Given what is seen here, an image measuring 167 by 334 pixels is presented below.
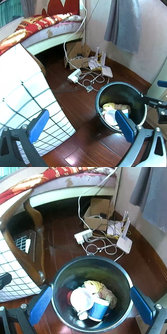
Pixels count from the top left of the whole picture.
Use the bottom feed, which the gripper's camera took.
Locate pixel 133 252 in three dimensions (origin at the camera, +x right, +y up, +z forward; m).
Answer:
(0.372, -0.006, 0.618)

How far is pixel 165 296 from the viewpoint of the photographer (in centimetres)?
32.5

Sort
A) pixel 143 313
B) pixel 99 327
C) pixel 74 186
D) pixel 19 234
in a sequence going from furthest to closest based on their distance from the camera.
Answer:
1. pixel 19 234
2. pixel 74 186
3. pixel 99 327
4. pixel 143 313

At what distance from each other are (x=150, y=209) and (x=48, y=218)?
39.32 inches

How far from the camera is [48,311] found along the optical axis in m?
0.389

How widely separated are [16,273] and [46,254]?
0.392 m

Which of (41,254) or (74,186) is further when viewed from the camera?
(74,186)

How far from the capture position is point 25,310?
0.056 meters

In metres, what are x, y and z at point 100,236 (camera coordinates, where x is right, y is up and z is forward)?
(0.134, 0.111, 0.718)

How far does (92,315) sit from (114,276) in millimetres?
164

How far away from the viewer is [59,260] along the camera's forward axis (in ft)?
1.960

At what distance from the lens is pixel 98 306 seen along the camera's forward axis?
10.68 inches

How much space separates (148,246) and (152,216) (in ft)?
1.100

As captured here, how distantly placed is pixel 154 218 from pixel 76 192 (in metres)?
0.622

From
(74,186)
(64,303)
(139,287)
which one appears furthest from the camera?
(74,186)

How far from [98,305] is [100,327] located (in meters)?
0.094

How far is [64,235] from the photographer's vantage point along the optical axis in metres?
0.756

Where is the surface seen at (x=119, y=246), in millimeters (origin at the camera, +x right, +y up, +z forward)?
(247, 30, 600)

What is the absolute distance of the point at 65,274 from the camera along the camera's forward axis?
29.9cm

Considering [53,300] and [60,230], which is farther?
[60,230]

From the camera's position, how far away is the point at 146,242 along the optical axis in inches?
23.43

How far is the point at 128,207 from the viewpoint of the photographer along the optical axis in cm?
69.5

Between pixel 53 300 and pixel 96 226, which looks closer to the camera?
pixel 53 300
